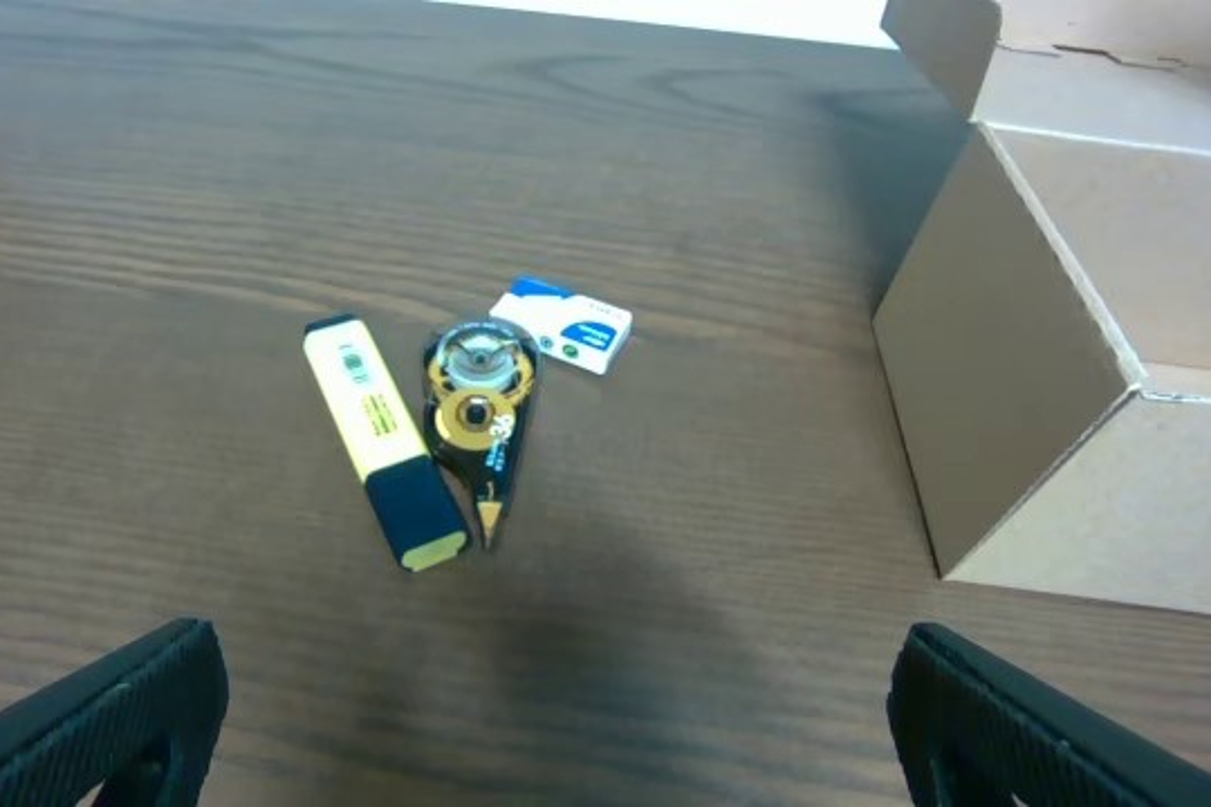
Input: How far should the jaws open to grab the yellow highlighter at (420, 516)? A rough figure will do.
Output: 2 cm
